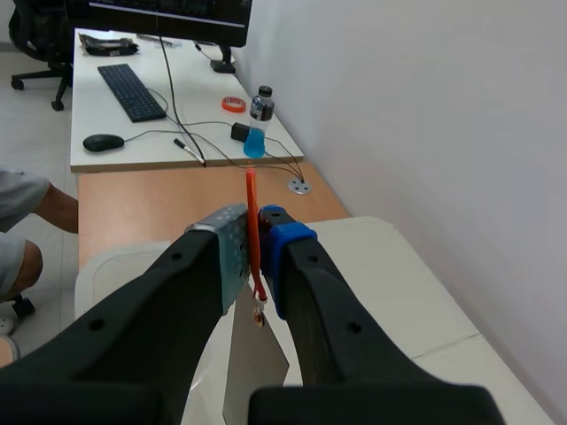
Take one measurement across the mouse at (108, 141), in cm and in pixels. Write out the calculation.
Real size ≈ 10.4 cm
Endpoints: (84, 145), (123, 139)
Size in pixels = √((123 − 84)² + (145 − 139)²) = 39 px
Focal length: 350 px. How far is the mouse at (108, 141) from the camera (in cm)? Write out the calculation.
Depth = focal length × real size / size in pixels = 350 × 10.4 / 39 = 93.3 cm
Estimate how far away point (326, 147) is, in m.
1.09
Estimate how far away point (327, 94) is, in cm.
106.1
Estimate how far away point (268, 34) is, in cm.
136.8
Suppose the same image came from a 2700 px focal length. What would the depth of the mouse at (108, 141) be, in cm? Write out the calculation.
Depth = focal length × real size / size in pixels = 2700 × 10.4 / 39 = 720.0 cm
